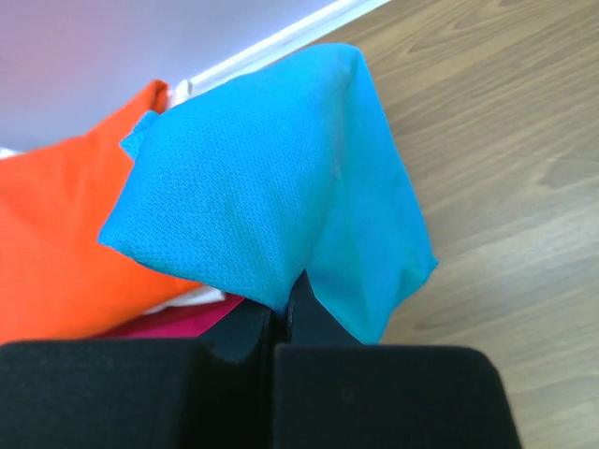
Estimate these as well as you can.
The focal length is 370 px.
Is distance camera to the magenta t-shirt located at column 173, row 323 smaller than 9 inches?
No
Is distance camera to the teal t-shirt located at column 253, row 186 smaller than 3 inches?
No
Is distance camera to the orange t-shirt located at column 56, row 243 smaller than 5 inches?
No
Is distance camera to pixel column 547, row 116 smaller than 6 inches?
No
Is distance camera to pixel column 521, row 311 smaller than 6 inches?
No
